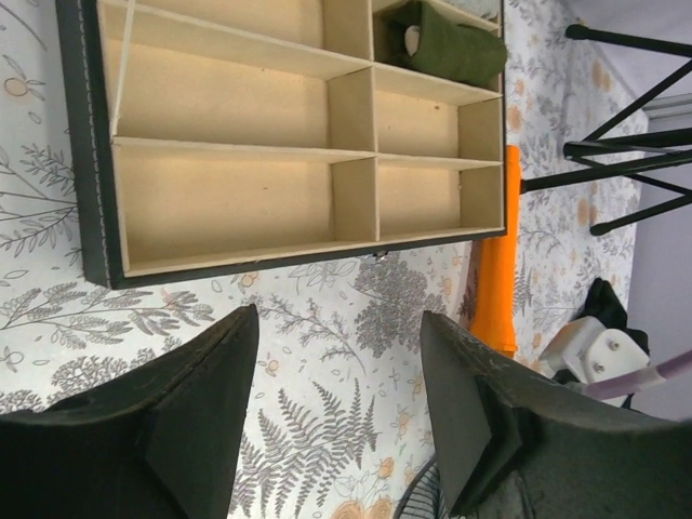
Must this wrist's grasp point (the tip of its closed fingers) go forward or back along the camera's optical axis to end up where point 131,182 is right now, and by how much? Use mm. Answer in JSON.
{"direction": "forward", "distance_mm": 97}

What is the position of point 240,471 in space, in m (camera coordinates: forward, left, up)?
(0.303, 0.069, -0.140)

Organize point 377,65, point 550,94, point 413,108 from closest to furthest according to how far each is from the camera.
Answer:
point 377,65 → point 413,108 → point 550,94

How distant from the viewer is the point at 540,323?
0.584 metres

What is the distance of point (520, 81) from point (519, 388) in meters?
0.524

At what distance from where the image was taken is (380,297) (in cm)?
38.6

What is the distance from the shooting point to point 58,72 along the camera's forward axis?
0.741ft

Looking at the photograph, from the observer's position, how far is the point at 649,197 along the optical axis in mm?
827

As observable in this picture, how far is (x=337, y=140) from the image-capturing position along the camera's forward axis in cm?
33.0

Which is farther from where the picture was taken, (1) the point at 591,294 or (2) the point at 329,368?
(1) the point at 591,294

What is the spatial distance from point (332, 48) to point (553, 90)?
1.251ft

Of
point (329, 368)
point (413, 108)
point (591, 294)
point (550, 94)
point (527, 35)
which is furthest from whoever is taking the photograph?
point (591, 294)

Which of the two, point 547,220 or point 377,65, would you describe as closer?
point 377,65

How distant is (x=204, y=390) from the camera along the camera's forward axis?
92 mm

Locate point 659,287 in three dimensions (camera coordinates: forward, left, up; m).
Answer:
(0.799, -0.546, -0.048)

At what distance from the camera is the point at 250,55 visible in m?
0.270

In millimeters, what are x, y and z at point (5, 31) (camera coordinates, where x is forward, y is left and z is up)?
(212, 155, 104)

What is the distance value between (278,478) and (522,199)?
0.402 meters

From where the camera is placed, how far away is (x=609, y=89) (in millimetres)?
701

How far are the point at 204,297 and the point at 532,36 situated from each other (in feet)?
1.593

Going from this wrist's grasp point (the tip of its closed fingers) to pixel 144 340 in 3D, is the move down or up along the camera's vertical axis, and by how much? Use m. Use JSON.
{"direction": "down", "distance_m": 0.025}

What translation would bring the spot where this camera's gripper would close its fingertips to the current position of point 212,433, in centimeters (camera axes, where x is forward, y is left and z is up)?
(-5.3, 2.6, -1.6)

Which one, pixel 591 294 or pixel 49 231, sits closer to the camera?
pixel 49 231

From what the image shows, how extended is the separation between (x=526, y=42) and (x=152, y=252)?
480 mm

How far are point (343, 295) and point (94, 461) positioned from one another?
30.5cm

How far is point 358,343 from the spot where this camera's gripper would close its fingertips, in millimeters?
227

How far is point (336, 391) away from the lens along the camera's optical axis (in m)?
0.358
